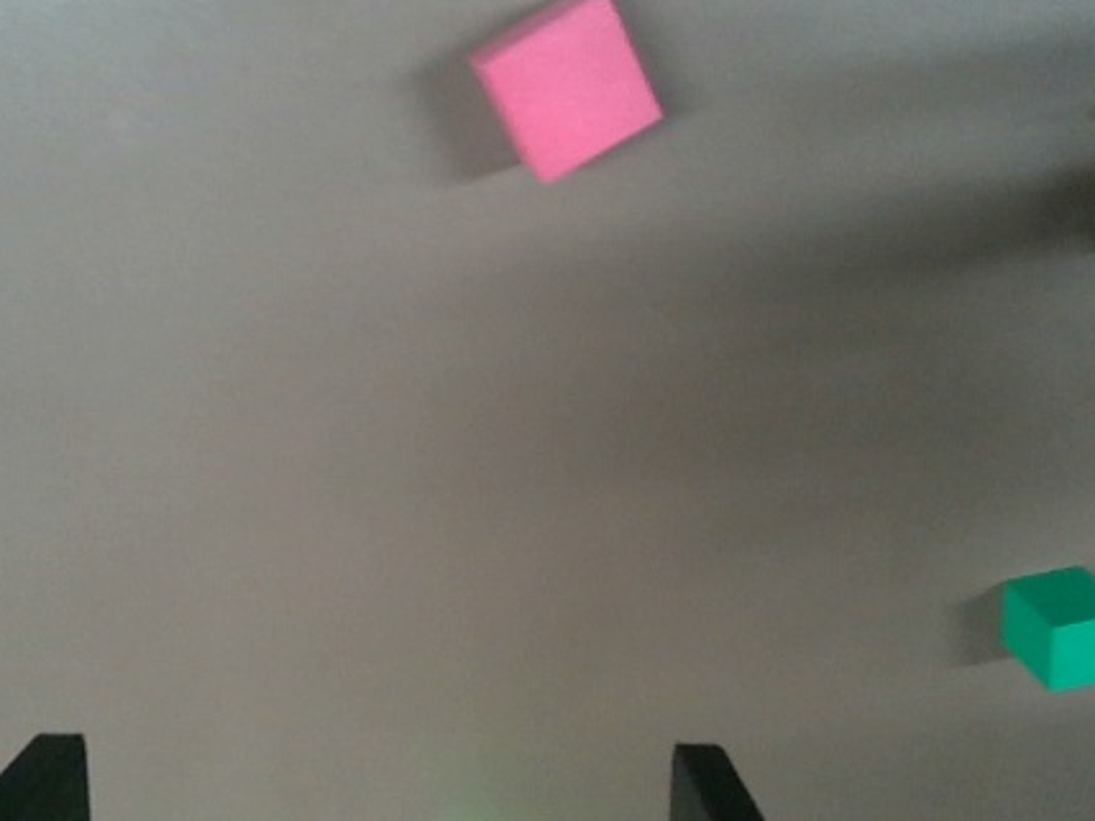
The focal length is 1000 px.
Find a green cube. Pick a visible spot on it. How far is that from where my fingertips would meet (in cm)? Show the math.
Where the fingertips would meet: pixel (380, 797), depth ≈ 16.4 cm
Green cube: pixel (1068, 627), depth ≈ 58.0 cm
Forward = object depth − fingertip depth = 58.0 − 16.4 = 41.6 cm
Right of the fingertips ≈ 37.9 cm
Down from the fingertips ≈ 5.9 cm
Straight-line distance = √(forward² + right² + down²) = √(41.6² + 37.9² + 5.9²) = 56.6 cm
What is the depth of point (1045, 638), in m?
0.589
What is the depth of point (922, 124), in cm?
50.1
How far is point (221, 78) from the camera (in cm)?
47.2
